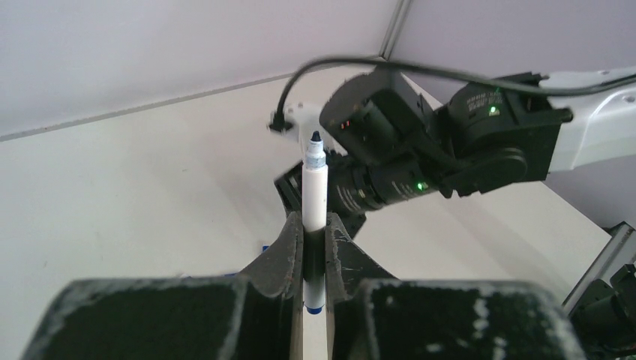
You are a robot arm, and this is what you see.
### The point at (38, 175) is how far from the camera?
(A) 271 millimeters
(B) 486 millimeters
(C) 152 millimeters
(B)

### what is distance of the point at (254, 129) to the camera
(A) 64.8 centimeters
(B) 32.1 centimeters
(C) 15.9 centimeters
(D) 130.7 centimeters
(A)

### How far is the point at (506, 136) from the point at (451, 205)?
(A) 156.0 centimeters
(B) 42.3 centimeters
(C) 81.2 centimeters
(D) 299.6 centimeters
(B)

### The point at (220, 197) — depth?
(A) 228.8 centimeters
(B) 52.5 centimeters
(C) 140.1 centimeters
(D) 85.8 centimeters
(B)

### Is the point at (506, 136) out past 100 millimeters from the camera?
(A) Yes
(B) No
(A)

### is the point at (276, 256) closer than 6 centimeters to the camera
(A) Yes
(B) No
(B)

